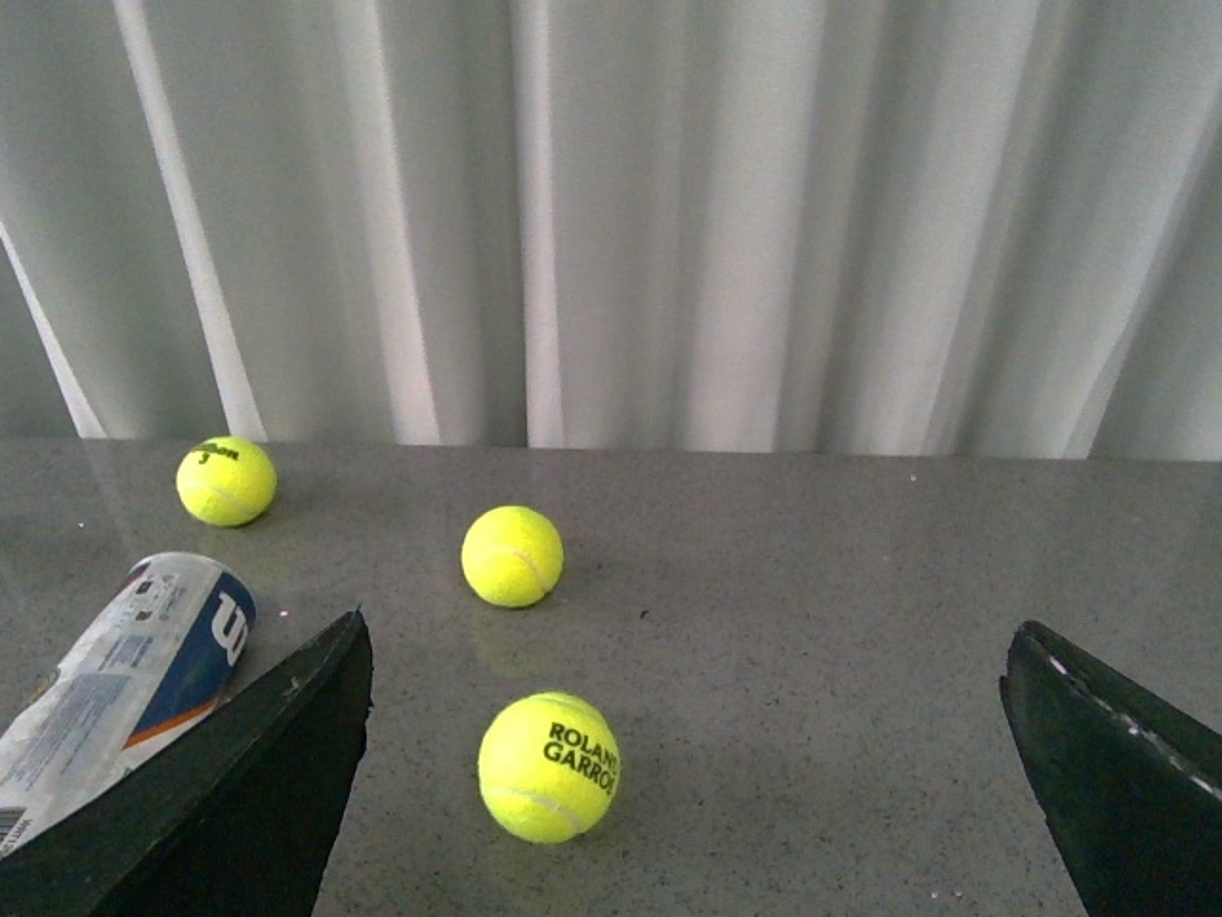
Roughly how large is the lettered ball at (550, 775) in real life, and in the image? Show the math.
Physical span ≈ 6.6 cm
Edges: (525, 698), (571, 838)
Span in the image = sqrt((571 - 525)^2 + (838 - 698)^2) = 147 px
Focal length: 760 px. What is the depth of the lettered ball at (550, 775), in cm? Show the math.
Depth = focal length * physical span / span in the image = 760 * 6.6 / 147 = 34.1 cm
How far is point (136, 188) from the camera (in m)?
0.624
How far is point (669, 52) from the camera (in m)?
0.575
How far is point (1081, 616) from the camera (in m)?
0.530
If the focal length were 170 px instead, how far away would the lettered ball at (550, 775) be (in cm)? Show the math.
Depth = focal length * physical span / span in the image = 170 * 6.6 / 147 = 7.6 cm
